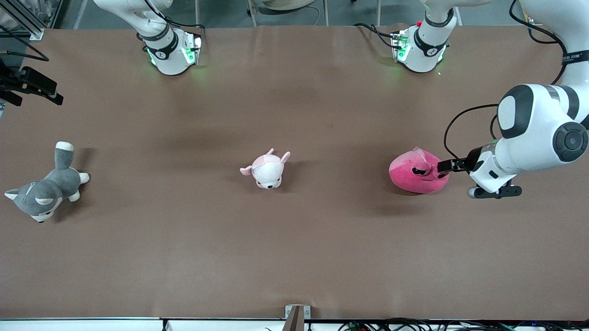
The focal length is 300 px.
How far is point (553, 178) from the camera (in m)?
1.099
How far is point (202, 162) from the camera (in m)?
1.155
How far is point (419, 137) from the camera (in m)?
1.175
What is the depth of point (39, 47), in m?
1.353
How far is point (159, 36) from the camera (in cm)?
111.3
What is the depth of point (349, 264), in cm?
101.0
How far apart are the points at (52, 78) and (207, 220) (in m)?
0.946
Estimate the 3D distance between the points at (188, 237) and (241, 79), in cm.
67.5
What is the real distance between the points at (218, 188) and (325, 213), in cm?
39.8
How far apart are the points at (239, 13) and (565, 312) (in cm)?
264.7
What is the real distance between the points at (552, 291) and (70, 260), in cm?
158.9
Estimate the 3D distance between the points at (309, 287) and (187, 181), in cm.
58.1
